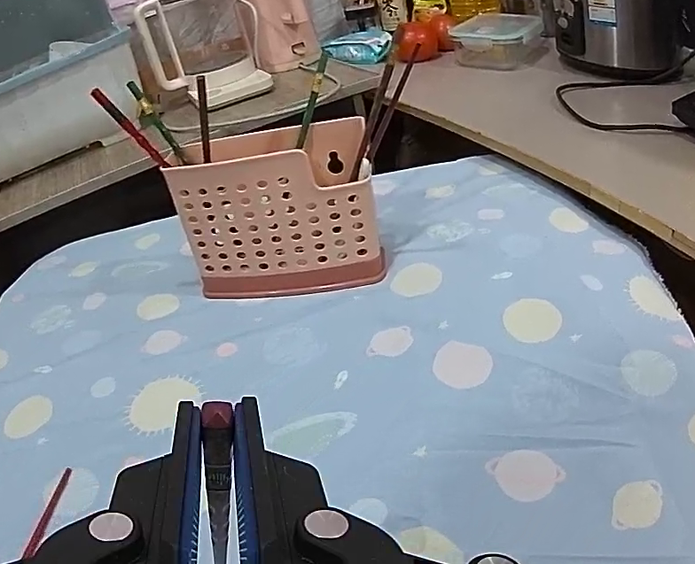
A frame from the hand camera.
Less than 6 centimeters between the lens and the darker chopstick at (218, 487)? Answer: nope
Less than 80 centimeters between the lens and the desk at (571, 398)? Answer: yep
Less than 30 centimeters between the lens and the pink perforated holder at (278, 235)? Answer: nope
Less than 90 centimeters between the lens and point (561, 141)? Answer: yep
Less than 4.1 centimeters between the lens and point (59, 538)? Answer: nope
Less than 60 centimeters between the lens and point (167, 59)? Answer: nope
